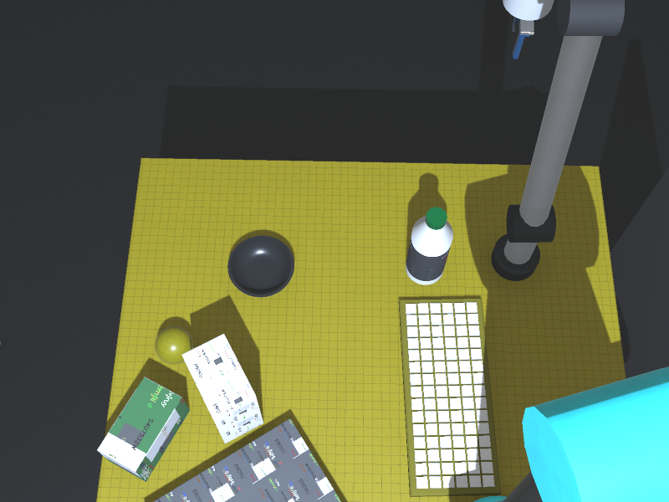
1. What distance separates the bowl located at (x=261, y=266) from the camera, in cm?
140 centimeters
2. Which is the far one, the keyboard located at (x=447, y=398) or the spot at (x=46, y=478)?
The spot at (x=46, y=478)
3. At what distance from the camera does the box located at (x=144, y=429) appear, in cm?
122 centimeters
